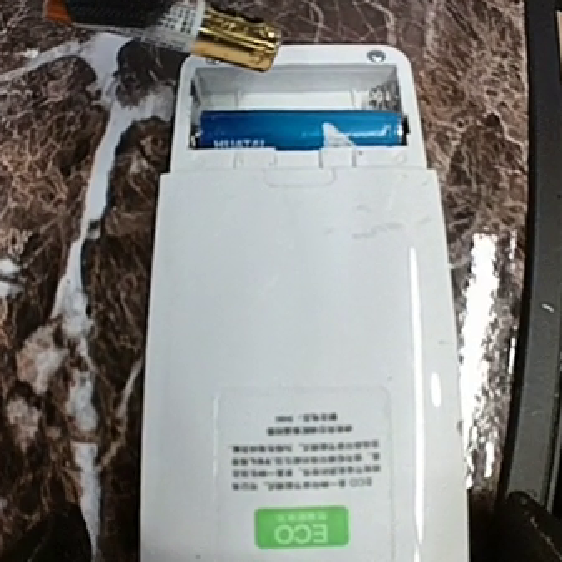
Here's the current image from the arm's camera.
* **TCP approach distance the battery (centimeters):** 5.1
* **sideways and up-down end effector shift to the battery (centimeters; use signs: + is right and down):** -0.2, -5.9
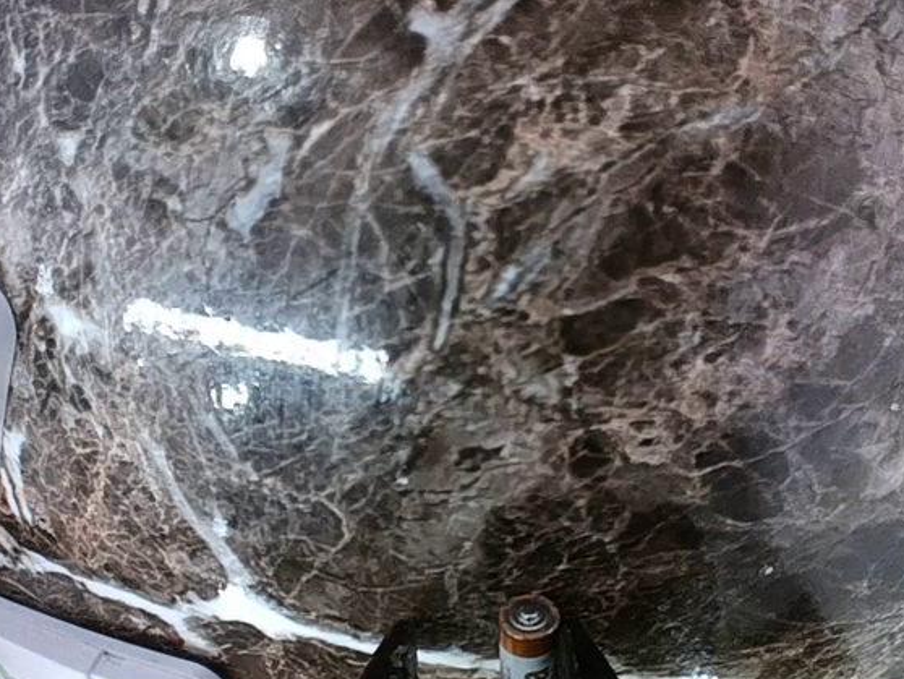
* **sideways and up-down end effector shift to the battery (centimeters; count right and down as positive):** 0.8, -0.8
